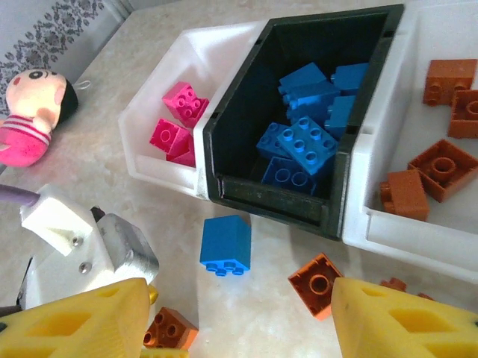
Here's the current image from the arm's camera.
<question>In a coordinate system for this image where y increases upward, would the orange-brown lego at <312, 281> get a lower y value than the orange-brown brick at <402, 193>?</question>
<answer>yes</answer>
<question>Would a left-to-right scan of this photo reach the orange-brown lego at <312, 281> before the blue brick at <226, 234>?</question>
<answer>no</answer>
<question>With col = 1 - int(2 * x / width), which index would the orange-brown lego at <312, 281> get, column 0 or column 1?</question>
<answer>column 0</answer>
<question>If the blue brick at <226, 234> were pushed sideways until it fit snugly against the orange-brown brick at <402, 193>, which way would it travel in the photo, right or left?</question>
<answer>right</answer>
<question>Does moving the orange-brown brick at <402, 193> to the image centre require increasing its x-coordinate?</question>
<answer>no</answer>
